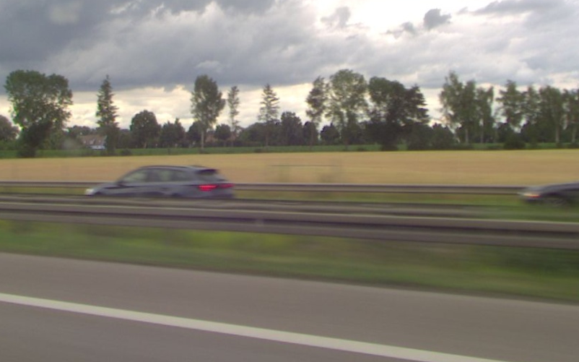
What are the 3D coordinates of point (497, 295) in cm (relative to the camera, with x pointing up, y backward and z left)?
(-123, -827, -232)

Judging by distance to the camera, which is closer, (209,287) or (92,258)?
(209,287)

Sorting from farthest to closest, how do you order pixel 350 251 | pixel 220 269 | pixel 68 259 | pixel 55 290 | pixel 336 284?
pixel 350 251 > pixel 68 259 > pixel 220 269 > pixel 336 284 > pixel 55 290

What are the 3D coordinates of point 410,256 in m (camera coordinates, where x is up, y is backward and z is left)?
(-1.32, -13.17, -2.17)

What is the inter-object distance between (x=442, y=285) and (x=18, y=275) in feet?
18.2

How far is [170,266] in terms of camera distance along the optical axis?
1026cm

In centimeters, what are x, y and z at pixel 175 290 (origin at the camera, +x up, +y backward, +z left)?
(-124, -832, 137)

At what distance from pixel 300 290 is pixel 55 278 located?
3.26 meters

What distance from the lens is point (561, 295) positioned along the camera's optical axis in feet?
26.6

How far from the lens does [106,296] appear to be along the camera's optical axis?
7.95 meters

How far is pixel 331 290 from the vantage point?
8.45 metres

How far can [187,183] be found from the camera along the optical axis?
61.2 feet

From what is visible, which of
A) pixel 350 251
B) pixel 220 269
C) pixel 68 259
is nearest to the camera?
pixel 220 269

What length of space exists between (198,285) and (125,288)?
2.92 ft

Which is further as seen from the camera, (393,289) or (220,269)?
(220,269)

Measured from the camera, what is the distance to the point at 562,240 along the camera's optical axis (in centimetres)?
847

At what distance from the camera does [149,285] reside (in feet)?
28.8

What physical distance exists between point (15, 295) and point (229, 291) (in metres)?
2.47

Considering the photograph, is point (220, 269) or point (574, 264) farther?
point (574, 264)

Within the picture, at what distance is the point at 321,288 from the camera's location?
8567 mm

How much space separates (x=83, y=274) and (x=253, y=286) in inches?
96.9

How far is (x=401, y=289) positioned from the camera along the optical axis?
8.65 metres

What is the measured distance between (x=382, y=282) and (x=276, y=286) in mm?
1317
